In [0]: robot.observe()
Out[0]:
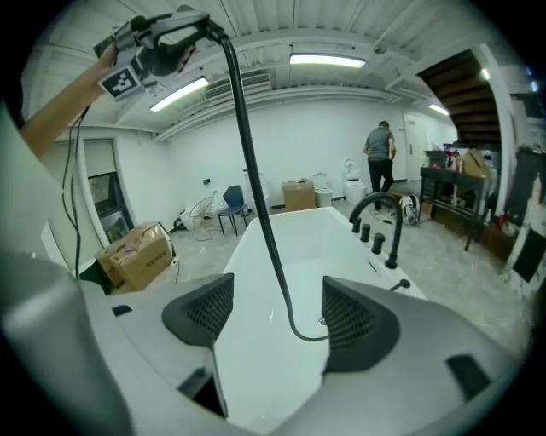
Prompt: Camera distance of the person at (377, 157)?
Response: 5.4ft

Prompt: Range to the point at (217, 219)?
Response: 8.4ft

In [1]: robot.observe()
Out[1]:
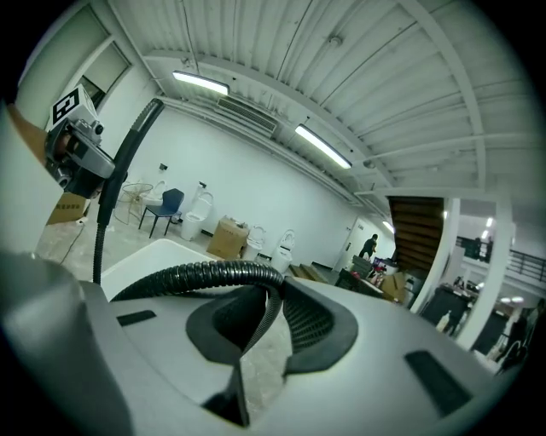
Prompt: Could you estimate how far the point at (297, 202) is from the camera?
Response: 10.5ft

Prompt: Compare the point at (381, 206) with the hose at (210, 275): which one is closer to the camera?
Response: the hose at (210, 275)

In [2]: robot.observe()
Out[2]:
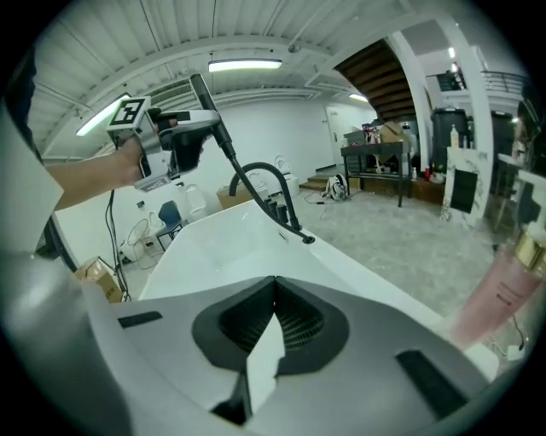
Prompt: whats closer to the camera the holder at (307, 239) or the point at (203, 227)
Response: the holder at (307, 239)

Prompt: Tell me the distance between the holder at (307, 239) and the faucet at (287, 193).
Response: 0.6ft

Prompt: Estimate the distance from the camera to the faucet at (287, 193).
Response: 1.5ft

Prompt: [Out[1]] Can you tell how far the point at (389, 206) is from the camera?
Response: 8.3ft

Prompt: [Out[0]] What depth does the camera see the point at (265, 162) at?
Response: 9.1ft

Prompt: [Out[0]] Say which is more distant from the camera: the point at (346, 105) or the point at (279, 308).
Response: the point at (346, 105)

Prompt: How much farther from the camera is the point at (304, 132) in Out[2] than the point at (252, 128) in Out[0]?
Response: 1.9ft

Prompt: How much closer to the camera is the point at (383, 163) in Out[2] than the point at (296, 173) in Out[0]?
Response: 3.6ft

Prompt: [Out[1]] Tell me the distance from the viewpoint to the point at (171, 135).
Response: 7.5ft

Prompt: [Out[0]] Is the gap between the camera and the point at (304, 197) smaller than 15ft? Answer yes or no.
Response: yes

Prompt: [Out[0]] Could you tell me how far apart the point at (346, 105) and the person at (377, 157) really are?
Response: 5.6ft

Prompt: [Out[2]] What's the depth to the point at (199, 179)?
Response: 8.4ft

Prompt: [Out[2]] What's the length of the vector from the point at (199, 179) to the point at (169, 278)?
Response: 8.6ft

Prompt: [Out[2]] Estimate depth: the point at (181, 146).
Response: 0.6ft

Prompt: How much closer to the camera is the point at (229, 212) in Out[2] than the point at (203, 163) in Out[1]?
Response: 4.9ft

